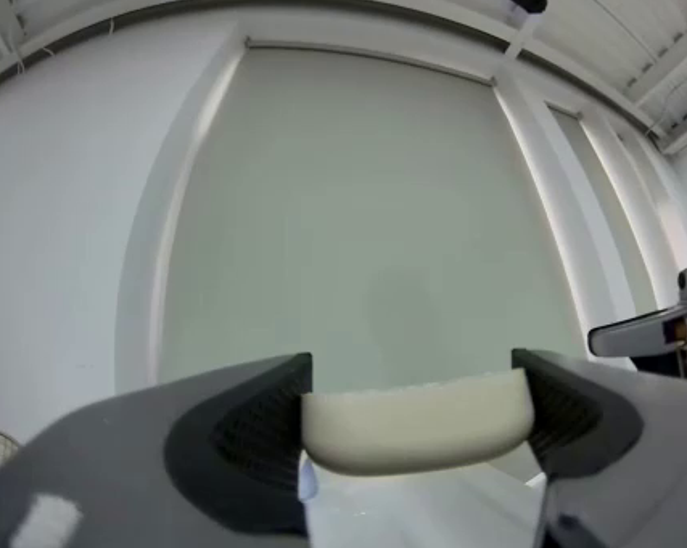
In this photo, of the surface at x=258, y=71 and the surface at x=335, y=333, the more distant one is the surface at x=258, y=71.
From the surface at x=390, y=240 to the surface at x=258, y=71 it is one hundred eight centimetres.
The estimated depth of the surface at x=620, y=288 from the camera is sixty centimetres.
